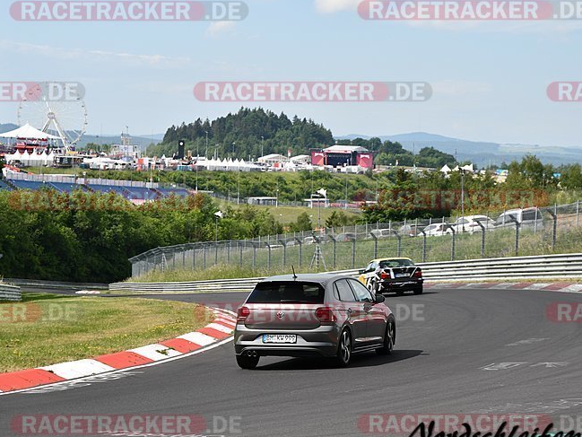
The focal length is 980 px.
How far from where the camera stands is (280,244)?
54607 millimetres

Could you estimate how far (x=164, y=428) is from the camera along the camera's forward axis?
910 centimetres

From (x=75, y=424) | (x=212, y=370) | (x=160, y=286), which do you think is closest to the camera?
(x=75, y=424)

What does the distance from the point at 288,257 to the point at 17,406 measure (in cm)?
4432

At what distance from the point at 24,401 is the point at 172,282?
168ft

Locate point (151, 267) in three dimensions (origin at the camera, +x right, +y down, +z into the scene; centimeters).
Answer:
(-1017, 359, 7117)

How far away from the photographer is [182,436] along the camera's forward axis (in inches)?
342

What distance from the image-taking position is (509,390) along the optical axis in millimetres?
10984

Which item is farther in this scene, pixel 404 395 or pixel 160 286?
pixel 160 286

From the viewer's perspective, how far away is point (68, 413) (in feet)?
33.3

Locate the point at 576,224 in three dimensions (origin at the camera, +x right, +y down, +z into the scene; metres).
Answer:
(11.31, 0.25, 38.53)

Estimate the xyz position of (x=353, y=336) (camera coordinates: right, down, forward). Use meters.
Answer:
(0.94, 1.77, 14.57)

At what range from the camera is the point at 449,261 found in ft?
143

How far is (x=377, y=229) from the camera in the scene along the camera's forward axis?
161 ft

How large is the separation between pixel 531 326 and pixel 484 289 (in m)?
15.0

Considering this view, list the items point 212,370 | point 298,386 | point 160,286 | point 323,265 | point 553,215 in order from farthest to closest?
1. point 160,286
2. point 323,265
3. point 553,215
4. point 212,370
5. point 298,386

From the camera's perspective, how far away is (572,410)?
31.1ft

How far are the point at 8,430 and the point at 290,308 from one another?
5.65 m

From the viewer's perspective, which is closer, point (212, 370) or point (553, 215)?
point (212, 370)

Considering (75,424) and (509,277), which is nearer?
(75,424)

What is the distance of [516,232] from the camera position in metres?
39.9

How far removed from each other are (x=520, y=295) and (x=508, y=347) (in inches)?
549

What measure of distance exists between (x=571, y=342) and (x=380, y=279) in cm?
1857
